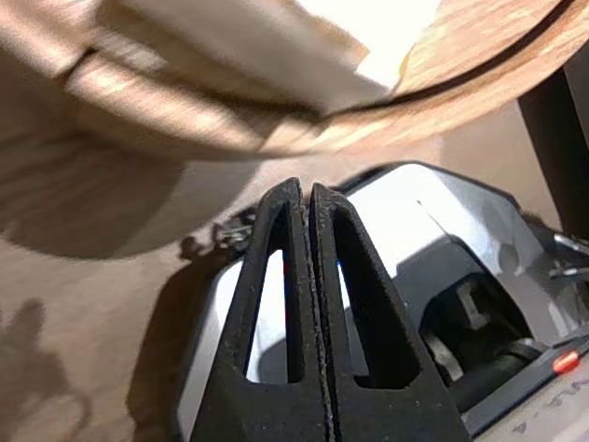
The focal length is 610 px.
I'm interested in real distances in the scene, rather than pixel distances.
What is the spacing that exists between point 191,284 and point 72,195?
203mm

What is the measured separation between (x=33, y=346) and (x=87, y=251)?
0.142m

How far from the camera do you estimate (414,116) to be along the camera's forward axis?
24.6 centimetres

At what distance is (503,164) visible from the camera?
3.229 feet

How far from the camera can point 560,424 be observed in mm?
387

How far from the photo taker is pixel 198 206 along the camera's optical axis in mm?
848

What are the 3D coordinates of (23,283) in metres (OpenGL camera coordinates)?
(-0.356, -0.083, -0.772)

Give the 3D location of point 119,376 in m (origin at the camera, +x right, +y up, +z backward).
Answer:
(-0.240, -0.212, -0.812)

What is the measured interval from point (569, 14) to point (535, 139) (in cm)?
77.3

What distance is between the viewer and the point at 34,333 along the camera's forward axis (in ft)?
2.545

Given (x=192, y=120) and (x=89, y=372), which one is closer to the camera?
(x=192, y=120)

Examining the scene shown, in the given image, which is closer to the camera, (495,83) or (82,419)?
(495,83)

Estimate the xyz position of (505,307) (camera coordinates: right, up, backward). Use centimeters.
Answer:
(23.9, -9.9, -70.6)

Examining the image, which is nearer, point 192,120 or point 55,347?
point 192,120

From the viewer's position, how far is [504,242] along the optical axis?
0.684m

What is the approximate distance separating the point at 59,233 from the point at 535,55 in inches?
26.67

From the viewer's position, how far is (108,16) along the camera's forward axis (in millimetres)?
220

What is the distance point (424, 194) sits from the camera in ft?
2.152

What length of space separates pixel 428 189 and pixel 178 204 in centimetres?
35.6

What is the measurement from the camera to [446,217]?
663 millimetres

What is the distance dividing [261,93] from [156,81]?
0.129ft
